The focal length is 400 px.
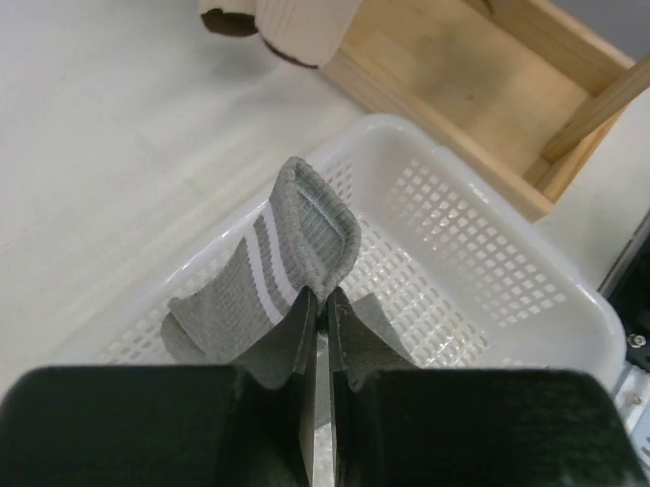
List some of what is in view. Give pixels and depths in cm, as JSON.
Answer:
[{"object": "white plastic basket", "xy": [391, 152], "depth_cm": 32.8}, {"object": "short grey white-striped ankle sock", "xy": [304, 232], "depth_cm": 15.5}]

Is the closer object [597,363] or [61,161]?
[597,363]

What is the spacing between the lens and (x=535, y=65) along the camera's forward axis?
0.475 meters

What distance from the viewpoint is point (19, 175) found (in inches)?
14.77

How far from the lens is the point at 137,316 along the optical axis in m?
0.261

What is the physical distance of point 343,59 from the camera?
0.404 metres

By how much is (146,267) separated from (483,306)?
31.3 centimetres

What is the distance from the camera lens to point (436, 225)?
356 millimetres

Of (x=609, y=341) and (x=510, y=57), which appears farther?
(x=510, y=57)

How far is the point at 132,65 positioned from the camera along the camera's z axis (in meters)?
0.423

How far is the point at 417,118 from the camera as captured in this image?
0.395 metres

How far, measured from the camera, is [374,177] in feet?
1.148

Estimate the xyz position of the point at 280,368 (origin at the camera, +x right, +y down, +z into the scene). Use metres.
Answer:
(-0.009, 0.023, 0.076)

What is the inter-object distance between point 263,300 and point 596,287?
0.382 metres

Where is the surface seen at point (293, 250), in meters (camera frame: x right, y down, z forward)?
(-0.012, 0.000, 0.145)

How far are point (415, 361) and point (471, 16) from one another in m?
0.424

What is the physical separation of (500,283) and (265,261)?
25.5 centimetres

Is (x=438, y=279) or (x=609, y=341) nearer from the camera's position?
(x=609, y=341)
